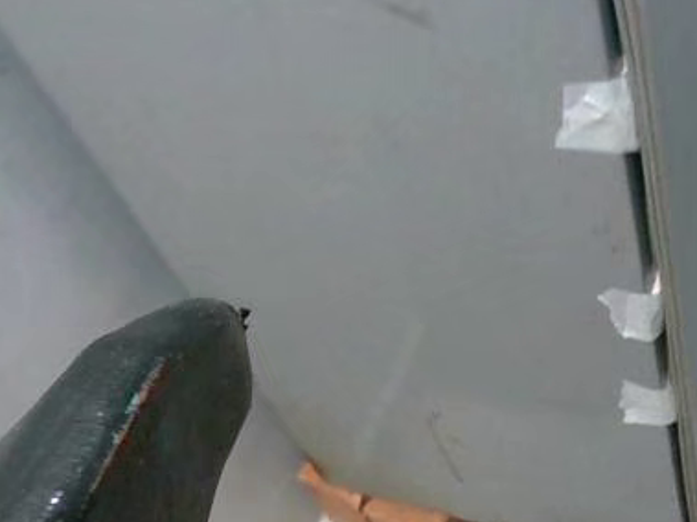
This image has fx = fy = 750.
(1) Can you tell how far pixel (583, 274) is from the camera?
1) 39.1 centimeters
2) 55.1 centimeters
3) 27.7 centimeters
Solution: 1
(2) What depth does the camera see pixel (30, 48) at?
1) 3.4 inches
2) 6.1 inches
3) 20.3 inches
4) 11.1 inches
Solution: 3
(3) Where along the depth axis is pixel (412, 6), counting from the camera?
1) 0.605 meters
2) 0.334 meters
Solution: 2
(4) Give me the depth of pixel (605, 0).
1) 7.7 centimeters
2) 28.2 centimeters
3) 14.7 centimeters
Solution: 2
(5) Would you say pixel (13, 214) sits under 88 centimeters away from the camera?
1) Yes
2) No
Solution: 1
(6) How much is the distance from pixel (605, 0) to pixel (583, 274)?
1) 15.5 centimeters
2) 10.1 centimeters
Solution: 1
